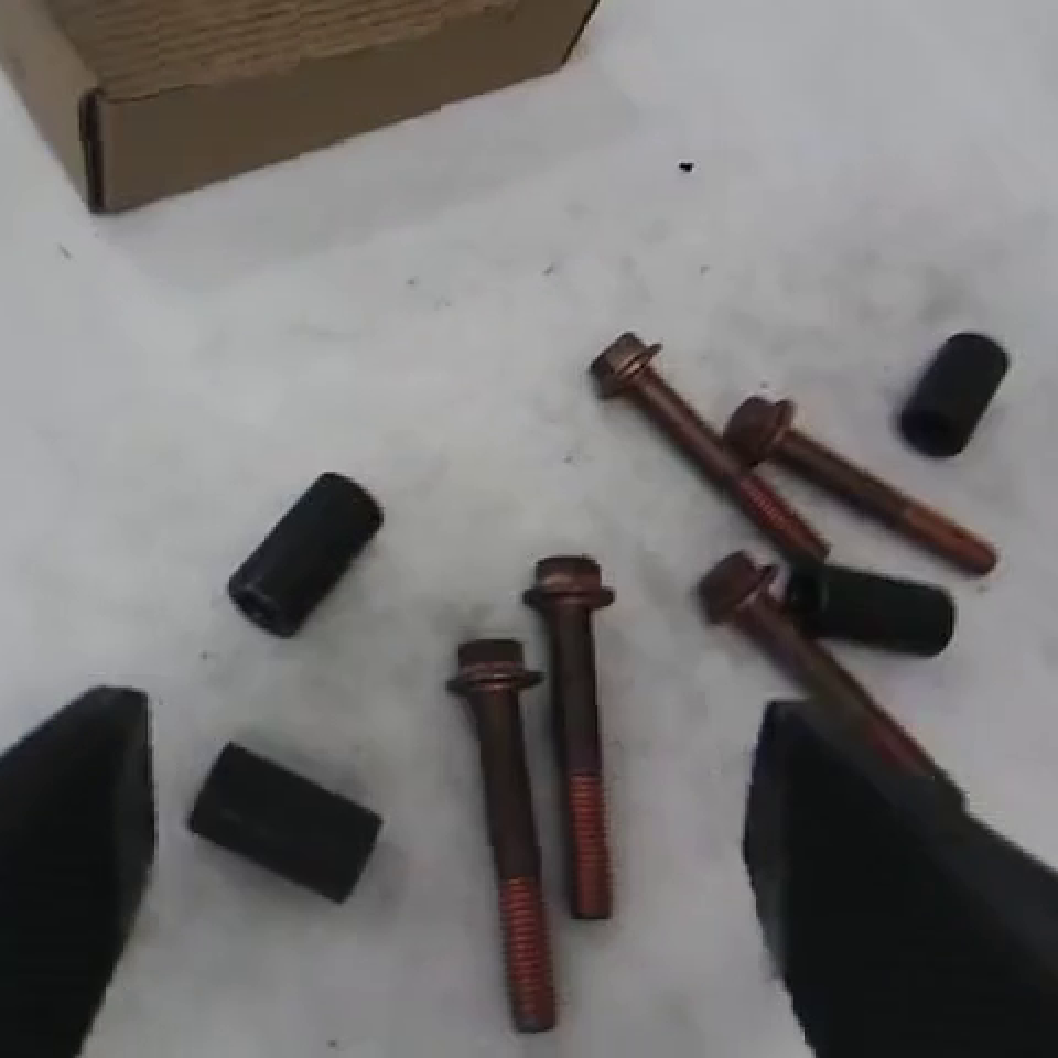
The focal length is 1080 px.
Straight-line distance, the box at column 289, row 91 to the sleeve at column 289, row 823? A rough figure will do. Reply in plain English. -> Close to 7 inches.
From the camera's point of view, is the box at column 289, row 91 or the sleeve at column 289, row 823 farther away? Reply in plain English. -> The box is deeper.
